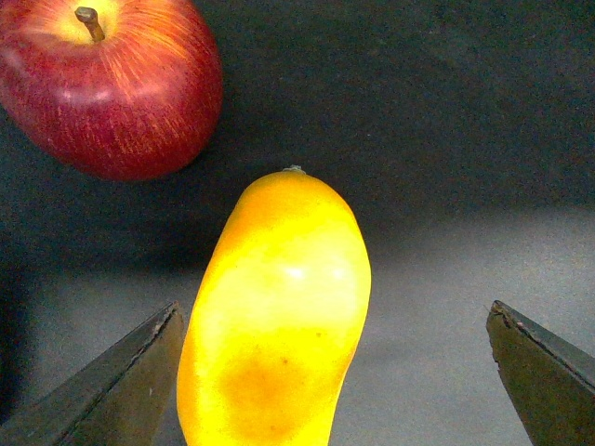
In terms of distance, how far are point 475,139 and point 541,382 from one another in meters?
0.146

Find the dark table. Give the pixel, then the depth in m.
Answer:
[465,139], 0.194 m

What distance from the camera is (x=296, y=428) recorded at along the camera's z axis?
0.109 metres

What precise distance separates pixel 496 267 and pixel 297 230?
0.387ft

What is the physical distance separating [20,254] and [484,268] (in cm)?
21.3

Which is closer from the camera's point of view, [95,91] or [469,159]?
[95,91]

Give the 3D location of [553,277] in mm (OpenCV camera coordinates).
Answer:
(127, 25, 182)

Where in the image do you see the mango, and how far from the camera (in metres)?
(280,317), 0.108 metres

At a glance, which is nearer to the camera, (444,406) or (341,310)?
(341,310)

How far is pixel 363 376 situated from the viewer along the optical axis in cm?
16.2

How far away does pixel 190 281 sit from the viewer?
164 millimetres

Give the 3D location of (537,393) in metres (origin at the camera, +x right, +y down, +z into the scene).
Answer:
(0.053, 0.037, 0.081)

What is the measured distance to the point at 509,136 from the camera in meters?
0.197

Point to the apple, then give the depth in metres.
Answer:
[112, 84], 0.112 metres

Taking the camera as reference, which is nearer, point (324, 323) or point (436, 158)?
point (324, 323)

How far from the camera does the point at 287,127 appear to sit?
0.187 m

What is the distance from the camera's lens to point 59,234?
0.535 ft

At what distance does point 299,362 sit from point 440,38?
19.4 cm

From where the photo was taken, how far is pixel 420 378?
16.5 centimetres

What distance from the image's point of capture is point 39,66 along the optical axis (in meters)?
0.111
